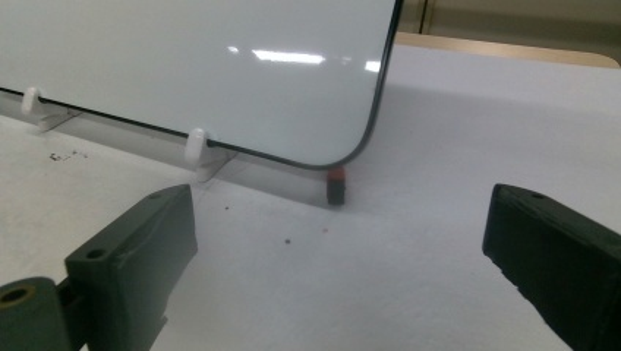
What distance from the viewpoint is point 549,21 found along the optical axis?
3.983 feet

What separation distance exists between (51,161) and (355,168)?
226 millimetres

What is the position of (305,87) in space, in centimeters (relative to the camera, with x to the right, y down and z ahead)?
(-0.3, -5.0, 18.0)

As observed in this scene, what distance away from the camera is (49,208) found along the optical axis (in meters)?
0.20

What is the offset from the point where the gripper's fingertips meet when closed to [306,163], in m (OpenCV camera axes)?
(-0.011, -0.013, 0.069)

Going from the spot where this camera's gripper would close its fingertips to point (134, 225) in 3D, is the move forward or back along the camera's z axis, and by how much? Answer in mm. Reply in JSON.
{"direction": "back", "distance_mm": 43}

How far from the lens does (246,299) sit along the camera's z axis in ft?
0.51

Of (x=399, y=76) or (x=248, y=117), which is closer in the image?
(x=248, y=117)

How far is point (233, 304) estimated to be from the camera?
15.2cm

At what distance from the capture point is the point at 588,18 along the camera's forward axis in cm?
116.9

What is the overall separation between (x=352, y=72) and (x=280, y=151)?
0.195 ft

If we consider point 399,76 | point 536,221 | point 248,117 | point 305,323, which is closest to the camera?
point 536,221

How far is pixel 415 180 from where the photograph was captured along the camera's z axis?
0.21 metres

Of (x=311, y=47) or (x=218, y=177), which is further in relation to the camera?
(x=218, y=177)

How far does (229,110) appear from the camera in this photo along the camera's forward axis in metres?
0.20

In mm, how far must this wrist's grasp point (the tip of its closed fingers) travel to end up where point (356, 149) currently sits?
65

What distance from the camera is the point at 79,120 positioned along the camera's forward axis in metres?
0.28

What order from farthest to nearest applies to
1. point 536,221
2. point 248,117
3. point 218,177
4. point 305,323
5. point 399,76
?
point 399,76 → point 218,177 → point 248,117 → point 305,323 → point 536,221

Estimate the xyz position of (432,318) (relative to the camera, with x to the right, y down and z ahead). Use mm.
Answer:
(56, 65, 144)

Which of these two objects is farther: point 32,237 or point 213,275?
point 32,237

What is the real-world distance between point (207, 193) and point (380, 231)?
0.11 m

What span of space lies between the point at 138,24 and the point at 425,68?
26.3cm

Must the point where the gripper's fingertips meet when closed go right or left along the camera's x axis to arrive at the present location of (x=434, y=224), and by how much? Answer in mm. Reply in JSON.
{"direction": "right", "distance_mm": 62}

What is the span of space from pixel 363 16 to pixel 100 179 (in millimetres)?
202

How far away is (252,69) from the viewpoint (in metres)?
0.19

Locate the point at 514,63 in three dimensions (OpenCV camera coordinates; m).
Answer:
(0.214, -0.117, 0.330)

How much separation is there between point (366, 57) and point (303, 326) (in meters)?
0.14
